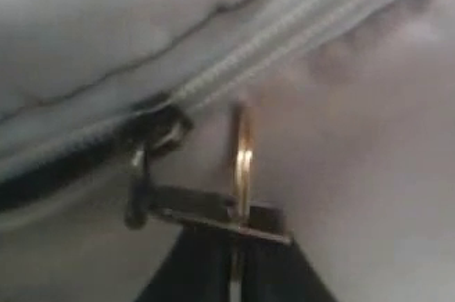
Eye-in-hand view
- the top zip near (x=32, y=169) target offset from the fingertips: Left: 3.8 cm, up: 0.9 cm and forward: 1.6 cm.
